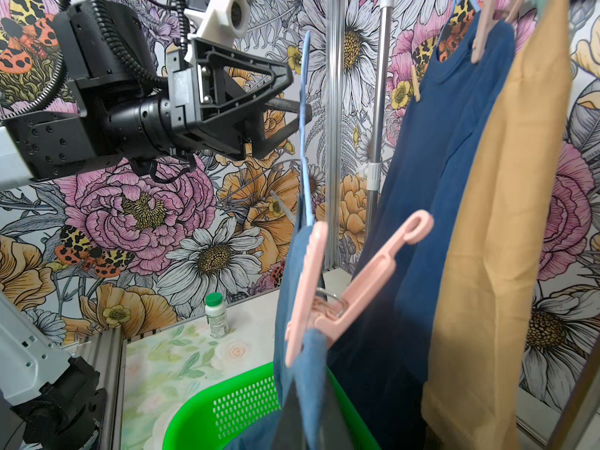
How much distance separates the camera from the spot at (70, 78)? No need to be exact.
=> Roughly 24 centimetres from the viewpoint.
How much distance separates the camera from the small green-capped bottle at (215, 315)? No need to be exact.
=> Roughly 63 centimetres from the viewpoint.
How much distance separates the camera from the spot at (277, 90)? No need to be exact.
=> Roughly 21 centimetres from the viewpoint.
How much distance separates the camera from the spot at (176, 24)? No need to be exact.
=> Roughly 60 centimetres from the viewpoint.
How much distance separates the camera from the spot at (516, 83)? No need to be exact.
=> Roughly 13 centimetres from the viewpoint.
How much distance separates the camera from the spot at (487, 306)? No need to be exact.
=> Roughly 14 centimetres from the viewpoint.
